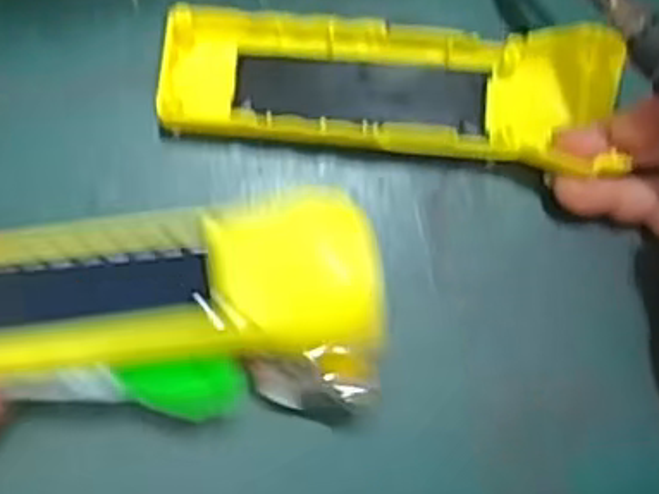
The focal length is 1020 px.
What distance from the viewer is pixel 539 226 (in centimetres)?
38.1

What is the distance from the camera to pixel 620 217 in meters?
0.375

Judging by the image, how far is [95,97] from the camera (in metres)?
0.381

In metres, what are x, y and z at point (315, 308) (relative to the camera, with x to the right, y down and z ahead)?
(-0.005, 0.019, 0.308)

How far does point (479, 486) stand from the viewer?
36.6 cm

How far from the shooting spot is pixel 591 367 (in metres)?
0.377

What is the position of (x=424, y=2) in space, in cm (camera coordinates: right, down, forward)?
(3.5, -9.1, 39.6)

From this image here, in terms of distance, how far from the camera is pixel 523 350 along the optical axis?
0.375 metres

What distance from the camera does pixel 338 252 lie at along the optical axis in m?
0.311

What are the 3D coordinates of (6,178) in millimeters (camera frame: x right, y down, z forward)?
(-121, -25, 374)

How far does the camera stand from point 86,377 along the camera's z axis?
314 millimetres

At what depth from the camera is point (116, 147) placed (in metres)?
0.378
